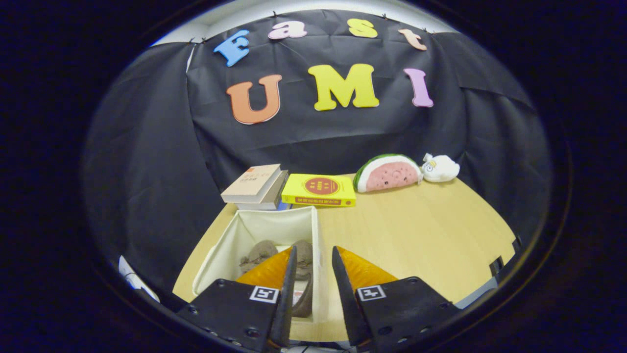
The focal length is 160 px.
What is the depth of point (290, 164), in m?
0.892
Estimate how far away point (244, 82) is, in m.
0.669
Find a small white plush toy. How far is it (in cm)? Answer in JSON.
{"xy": [441, 169], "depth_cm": 54.5}
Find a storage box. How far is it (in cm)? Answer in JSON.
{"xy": [290, 226], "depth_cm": 32.4}
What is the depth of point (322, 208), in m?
0.573
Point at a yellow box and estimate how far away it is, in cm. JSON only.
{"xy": [312, 189], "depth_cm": 58.1}
